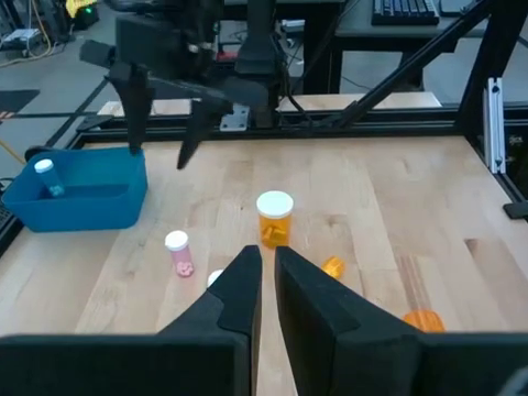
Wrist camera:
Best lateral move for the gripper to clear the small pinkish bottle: right.
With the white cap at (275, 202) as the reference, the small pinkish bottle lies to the left in the picture.
